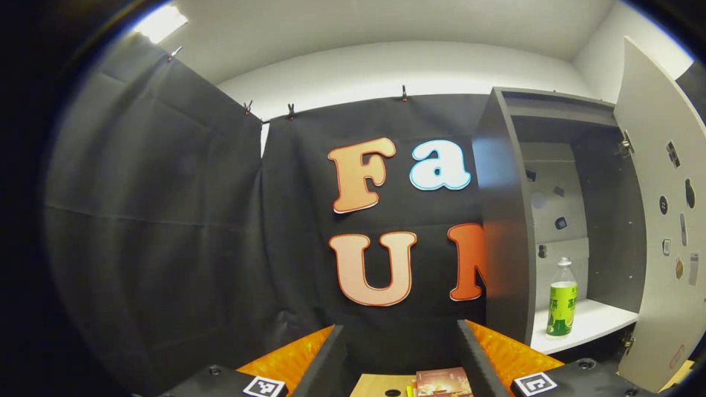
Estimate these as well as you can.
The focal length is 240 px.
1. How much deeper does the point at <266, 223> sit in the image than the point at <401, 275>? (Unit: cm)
17.5cm
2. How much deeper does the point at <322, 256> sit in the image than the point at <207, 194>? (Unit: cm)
22.9cm
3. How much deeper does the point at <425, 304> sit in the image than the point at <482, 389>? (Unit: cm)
69.8cm
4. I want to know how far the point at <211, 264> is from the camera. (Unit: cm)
65.9cm
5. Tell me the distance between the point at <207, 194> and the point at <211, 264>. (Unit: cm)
26.3cm
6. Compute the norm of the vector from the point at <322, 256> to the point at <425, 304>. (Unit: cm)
46.4cm
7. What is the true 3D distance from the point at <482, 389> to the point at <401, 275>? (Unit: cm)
79.9cm
